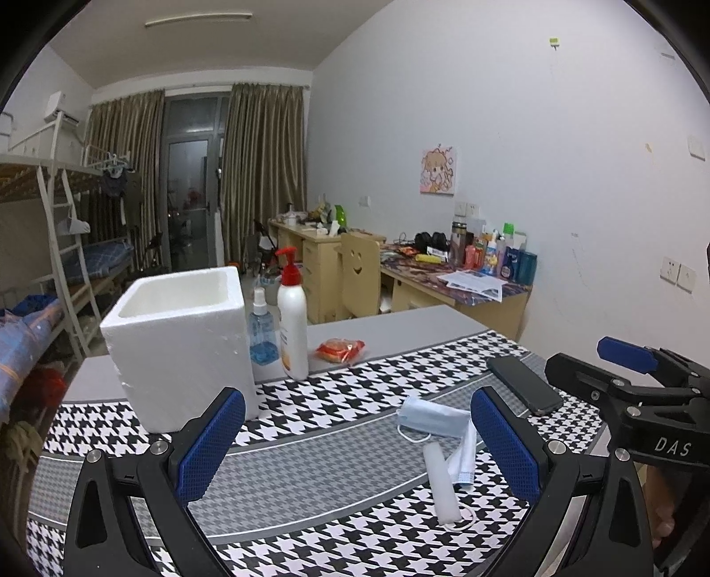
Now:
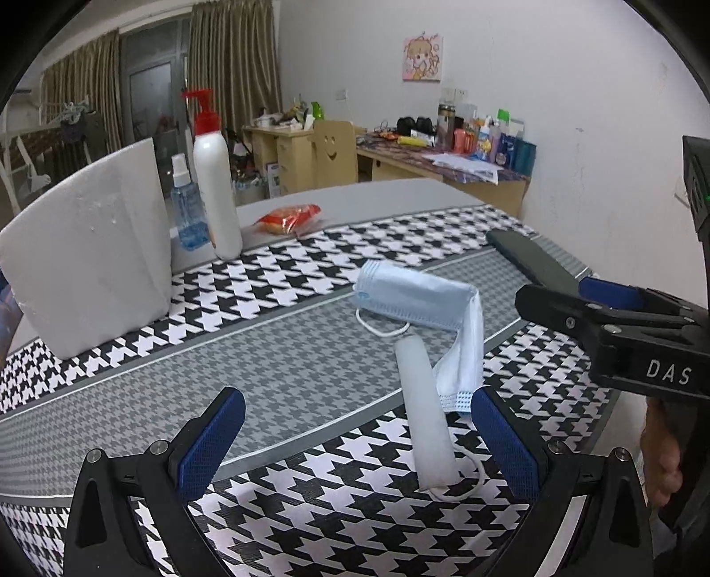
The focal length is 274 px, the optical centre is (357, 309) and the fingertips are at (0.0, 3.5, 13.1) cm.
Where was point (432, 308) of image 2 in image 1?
[446, 425]
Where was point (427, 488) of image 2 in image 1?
[443, 524]
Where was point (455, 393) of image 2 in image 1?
[459, 473]
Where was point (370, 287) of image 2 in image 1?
[408, 413]
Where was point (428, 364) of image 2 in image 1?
[442, 457]
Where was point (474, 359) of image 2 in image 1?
[469, 454]
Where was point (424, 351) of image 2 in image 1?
[440, 449]
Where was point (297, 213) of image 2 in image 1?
[348, 348]
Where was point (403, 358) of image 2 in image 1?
[428, 455]
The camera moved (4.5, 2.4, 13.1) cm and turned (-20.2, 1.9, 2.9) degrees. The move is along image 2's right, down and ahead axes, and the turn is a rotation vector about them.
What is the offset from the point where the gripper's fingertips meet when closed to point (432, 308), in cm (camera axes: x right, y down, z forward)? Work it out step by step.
Same point in image 1: (446, 425)
Lens distortion: too large to triangulate
Depth ≈ 19.9 cm
Right of the camera ≈ 5.6 cm
Down from the camera ≈ -0.1 cm
From the fingertips = (right, down, depth) − fingertips = (5.6, -0.1, 19.9) − (0.0, 3.5, 13.1) = (5.6, -3.6, 6.8) cm
Between the fingers? no
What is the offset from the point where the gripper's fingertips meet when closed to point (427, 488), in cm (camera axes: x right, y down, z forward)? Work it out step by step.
Same point in image 1: (443, 524)
Lens distortion: too large to triangulate
Depth ≈ 12.4 cm
Right of the camera ≈ 3.9 cm
Down from the camera ≈ 9.9 cm
From the fingertips = (right, down, depth) − fingertips = (3.9, 9.9, 12.4) − (0.0, 3.5, 13.1) = (3.9, 6.4, -0.7) cm
Between the fingers? no
